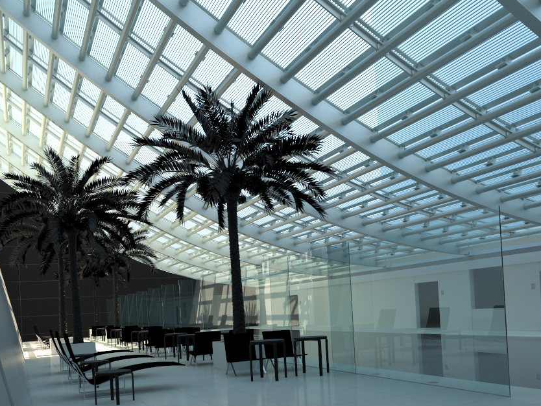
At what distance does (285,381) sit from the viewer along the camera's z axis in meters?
10.2

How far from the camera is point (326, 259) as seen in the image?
39.8 ft

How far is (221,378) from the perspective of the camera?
1131cm

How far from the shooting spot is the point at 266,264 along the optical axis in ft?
49.4

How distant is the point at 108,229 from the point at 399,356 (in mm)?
12476

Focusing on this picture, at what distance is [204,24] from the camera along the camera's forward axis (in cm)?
1416

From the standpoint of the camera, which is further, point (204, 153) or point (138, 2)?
point (204, 153)

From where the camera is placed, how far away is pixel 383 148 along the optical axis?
1567 cm

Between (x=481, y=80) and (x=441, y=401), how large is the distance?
23.6 ft

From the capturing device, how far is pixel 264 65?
1464 cm

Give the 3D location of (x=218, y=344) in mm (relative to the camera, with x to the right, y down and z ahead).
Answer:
(-1248, 3381, 13269)

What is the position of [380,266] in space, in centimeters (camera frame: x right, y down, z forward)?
(202, 115, 1031)

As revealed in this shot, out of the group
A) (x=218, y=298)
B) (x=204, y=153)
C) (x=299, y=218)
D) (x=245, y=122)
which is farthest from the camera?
(x=299, y=218)

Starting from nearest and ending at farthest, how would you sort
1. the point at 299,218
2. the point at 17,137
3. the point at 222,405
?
the point at 222,405 → the point at 299,218 → the point at 17,137

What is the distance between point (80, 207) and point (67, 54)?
505cm

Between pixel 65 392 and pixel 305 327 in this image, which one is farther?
pixel 305 327

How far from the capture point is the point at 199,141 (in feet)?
40.2

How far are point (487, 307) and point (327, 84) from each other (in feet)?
27.3

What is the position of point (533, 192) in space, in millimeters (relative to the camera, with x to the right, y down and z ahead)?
(7397, -272, 16065)

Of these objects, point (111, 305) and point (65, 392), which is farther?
point (111, 305)

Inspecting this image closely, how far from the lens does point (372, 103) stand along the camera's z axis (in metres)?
14.0

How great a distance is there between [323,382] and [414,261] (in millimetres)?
2695

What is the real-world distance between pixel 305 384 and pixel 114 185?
1133cm
